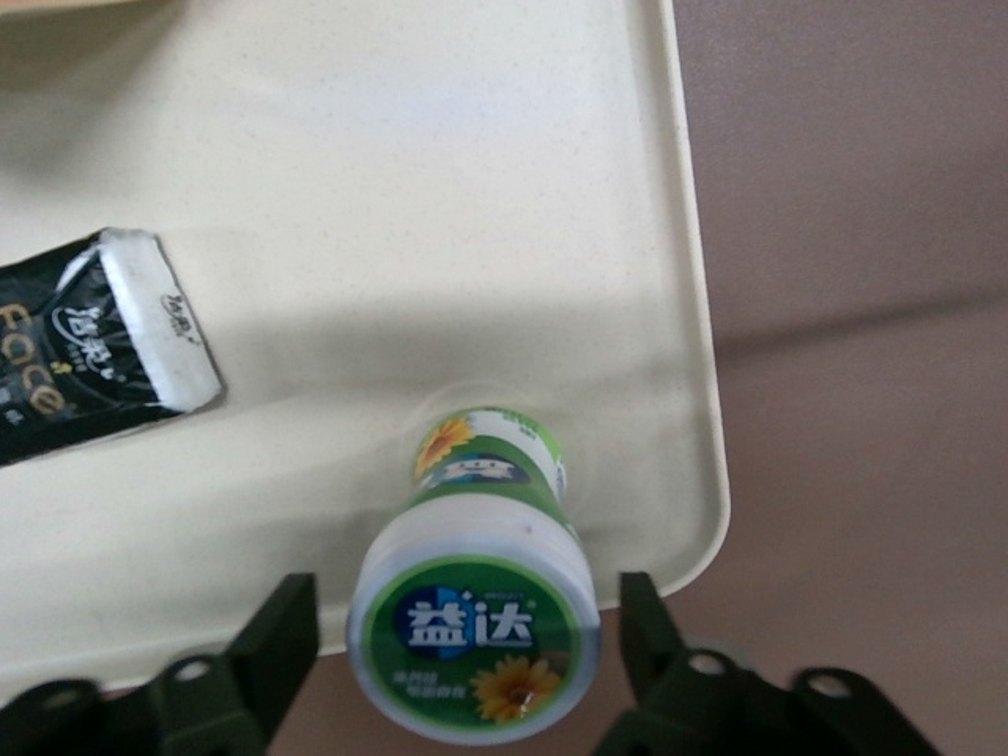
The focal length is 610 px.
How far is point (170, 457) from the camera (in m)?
0.204
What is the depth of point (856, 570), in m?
0.219
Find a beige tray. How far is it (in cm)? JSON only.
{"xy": [473, 237], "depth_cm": 18.3}
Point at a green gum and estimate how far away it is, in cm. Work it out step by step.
Location: (473, 607)
Endpoints: (359, 576), (591, 576)
Size in the image = 591 - 359 = 232 px
Physical size ≈ 4.7 cm
Depth = focal length × physical size / size in the image = 610 × 4.7 / 232 = 12.4 cm
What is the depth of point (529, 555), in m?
0.118
